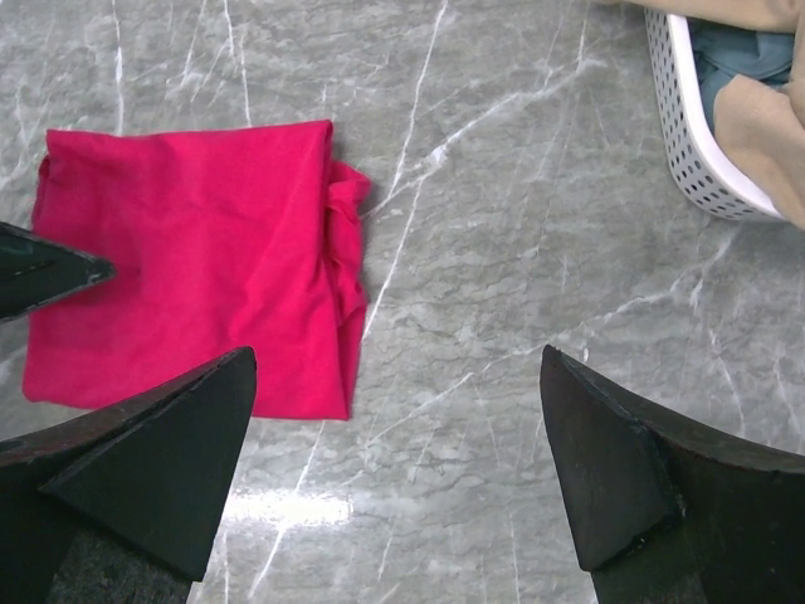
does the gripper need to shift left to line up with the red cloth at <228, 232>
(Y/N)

Y

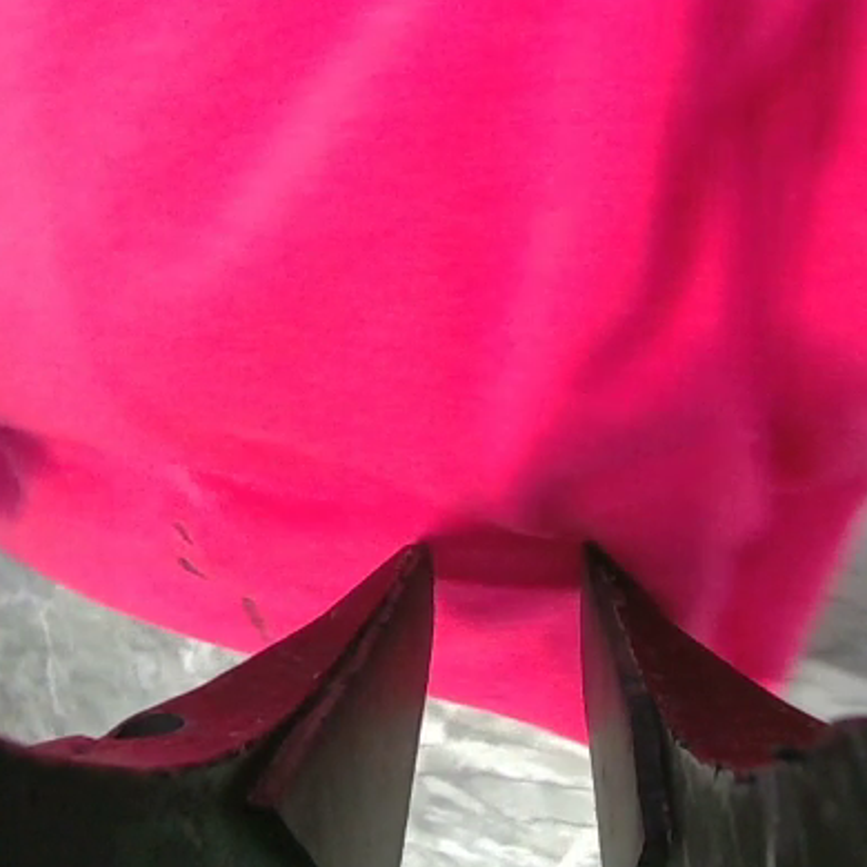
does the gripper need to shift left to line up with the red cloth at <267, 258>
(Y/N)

Y

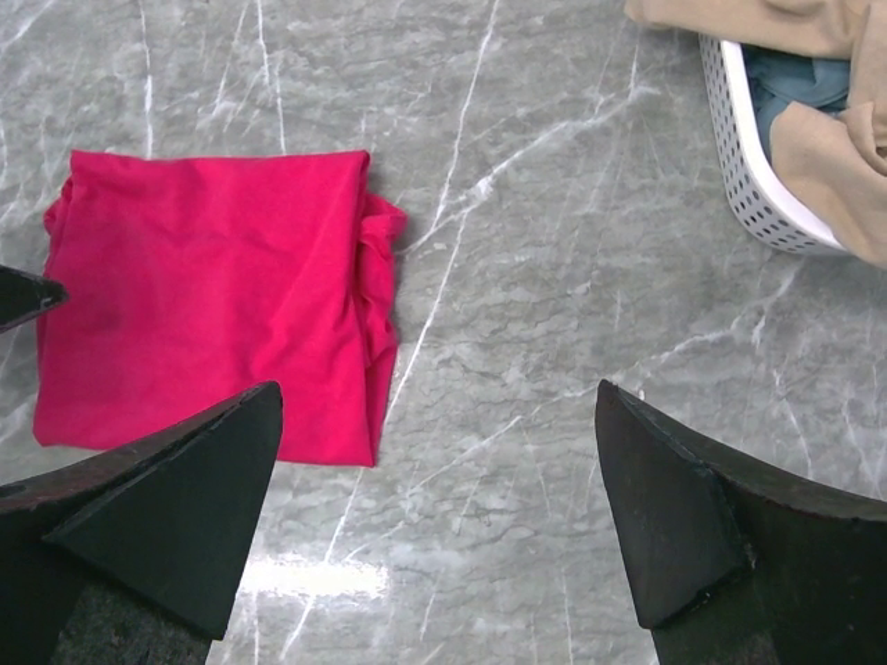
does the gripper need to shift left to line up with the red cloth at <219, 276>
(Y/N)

Y

